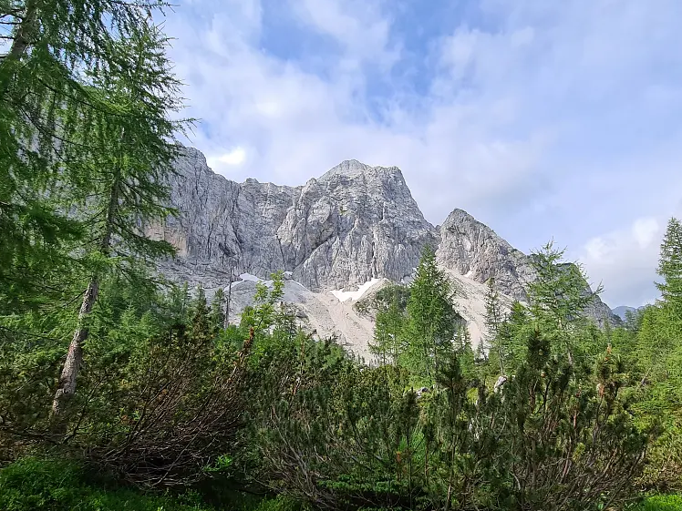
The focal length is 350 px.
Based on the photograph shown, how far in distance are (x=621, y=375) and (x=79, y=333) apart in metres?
9.52

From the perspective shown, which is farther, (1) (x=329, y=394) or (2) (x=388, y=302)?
(2) (x=388, y=302)

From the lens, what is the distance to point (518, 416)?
10.8 ft

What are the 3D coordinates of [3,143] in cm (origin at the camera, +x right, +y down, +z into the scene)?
(-354, -116, 419)

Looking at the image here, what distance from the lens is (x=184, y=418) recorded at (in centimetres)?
579

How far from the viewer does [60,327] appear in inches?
322

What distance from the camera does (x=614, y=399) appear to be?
3448 millimetres

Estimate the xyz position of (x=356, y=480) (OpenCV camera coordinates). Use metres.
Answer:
(0.21, 2.83, 4.21)

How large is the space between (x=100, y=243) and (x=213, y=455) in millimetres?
5980

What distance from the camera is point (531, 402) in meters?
3.45

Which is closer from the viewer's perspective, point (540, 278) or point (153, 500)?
point (153, 500)

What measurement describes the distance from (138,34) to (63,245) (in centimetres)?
325

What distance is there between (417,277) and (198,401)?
2118cm

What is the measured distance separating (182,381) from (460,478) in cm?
441

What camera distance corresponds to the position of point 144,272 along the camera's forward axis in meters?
8.90

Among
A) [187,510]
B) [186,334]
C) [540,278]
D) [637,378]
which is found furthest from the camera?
[540,278]

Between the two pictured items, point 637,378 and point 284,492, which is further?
point 284,492

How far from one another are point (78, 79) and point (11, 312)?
129 inches

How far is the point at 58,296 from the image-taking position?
531 centimetres

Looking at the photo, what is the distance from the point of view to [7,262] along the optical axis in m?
4.51

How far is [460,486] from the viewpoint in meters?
3.69

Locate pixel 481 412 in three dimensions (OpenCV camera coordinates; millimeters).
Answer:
(1644, 1821, 3797)

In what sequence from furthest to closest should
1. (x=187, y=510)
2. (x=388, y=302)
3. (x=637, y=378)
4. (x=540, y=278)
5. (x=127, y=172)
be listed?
(x=388, y=302) > (x=540, y=278) > (x=127, y=172) > (x=187, y=510) > (x=637, y=378)
